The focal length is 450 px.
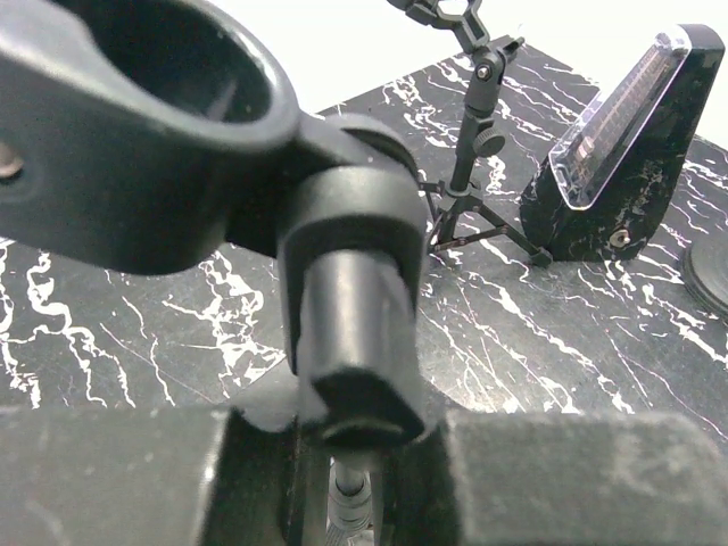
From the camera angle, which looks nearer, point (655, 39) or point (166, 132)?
point (166, 132)

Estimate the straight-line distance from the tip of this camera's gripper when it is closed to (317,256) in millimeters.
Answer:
96

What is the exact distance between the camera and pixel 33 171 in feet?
0.15

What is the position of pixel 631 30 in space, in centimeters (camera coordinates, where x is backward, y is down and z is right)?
(-59.7, -33.4, 37.5)

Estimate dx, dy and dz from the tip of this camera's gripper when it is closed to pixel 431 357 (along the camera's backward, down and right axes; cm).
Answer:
(-22.8, 5.0, 6.6)

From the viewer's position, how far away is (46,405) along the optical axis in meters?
0.35

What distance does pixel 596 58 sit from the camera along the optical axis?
2.127ft

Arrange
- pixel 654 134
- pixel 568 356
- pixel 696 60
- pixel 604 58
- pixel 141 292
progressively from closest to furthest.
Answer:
pixel 696 60
pixel 654 134
pixel 568 356
pixel 141 292
pixel 604 58

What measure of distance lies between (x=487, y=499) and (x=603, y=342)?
16.29 inches

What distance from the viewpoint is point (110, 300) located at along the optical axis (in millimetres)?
406

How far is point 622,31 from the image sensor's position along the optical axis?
0.61 meters

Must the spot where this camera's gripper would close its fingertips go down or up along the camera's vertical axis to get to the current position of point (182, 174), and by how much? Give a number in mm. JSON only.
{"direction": "up", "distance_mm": 29}

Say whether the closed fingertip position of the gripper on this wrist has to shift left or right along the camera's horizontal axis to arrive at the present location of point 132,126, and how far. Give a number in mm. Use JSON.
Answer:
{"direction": "left", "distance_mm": 20}

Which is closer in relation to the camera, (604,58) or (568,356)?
(568,356)

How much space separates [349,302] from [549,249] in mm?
423

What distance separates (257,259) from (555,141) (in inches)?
15.41

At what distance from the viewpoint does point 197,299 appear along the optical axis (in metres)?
0.41

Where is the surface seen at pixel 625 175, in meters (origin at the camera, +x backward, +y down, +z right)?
(-0.364, -0.083, 0.222)

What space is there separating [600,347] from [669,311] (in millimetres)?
86

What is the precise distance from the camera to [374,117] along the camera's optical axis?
1.866ft

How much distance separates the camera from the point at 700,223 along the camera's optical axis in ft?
1.54

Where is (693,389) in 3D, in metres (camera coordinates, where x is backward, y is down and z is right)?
(-0.363, 0.093, 0.278)

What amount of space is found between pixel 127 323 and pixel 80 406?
77 millimetres

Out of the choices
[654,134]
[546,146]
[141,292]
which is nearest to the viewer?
[654,134]

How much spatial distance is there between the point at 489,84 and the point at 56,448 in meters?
0.31

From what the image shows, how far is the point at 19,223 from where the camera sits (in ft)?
0.17

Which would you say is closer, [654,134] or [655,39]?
[655,39]
